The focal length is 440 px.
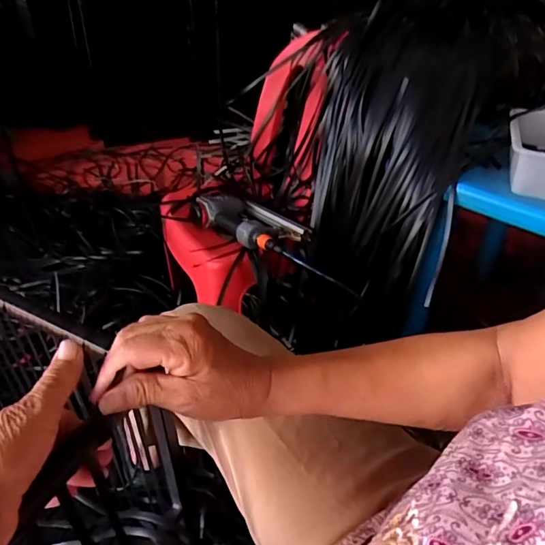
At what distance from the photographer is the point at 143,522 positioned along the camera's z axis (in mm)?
515

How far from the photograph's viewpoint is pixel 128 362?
0.30 meters

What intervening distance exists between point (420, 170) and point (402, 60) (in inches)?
7.94

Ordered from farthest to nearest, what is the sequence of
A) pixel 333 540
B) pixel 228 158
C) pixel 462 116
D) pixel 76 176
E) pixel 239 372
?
pixel 76 176 > pixel 228 158 > pixel 462 116 > pixel 333 540 > pixel 239 372

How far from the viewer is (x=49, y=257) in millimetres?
1363

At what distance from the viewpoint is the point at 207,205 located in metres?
0.93

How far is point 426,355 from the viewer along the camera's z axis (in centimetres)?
35.2

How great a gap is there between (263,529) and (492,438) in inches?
10.63

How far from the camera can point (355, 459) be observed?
1.311 feet

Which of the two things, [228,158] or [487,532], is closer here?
[487,532]

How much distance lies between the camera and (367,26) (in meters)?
0.81

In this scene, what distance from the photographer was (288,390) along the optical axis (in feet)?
1.09

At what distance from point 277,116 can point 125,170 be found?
119.2cm

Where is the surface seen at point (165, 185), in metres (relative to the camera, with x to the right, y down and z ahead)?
(-0.450, -0.364, 1.837)

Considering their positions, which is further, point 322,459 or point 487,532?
point 322,459

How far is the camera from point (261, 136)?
3.471 ft

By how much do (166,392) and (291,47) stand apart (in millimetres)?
821

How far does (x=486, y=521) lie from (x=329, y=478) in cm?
22.2

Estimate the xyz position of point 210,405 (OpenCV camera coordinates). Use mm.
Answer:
(-44, 94, 309)

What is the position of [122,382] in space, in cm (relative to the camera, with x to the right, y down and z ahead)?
(-10.4, 7.6, 30.3)

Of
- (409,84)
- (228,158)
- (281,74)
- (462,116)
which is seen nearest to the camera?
(409,84)

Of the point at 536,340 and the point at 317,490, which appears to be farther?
the point at 317,490

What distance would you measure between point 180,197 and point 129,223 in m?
0.56
